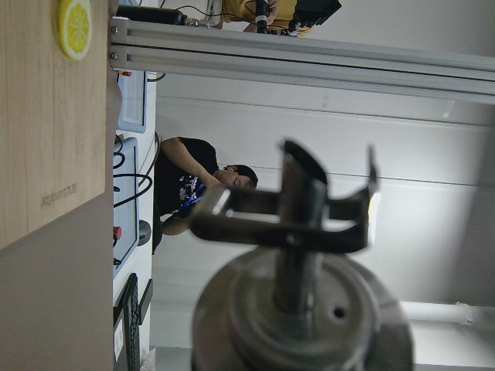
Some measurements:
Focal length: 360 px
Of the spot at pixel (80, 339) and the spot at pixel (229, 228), the spot at pixel (80, 339) is lower.
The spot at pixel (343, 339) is 25 centimetres above the work surface.
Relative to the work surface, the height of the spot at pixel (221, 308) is 19 centimetres.
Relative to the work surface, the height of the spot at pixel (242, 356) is 20 centimetres.
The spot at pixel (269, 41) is 23 centimetres above the work surface.
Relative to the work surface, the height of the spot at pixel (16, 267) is 0 centimetres.
